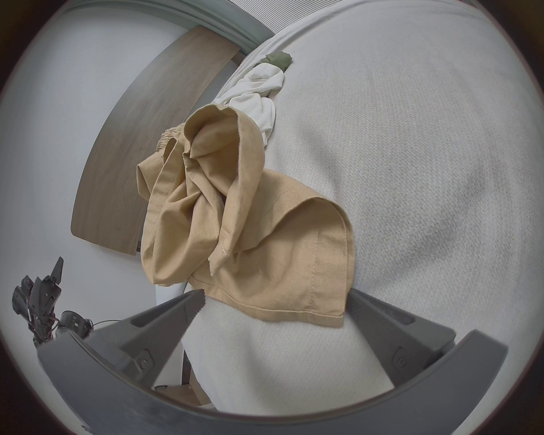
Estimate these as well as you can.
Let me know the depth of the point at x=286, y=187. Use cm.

9.4cm

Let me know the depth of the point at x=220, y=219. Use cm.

13.1cm

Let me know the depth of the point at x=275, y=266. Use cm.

10.1cm

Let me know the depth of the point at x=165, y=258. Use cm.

11.5cm

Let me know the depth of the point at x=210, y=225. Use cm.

12.8cm

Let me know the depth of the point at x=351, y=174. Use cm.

8.7cm

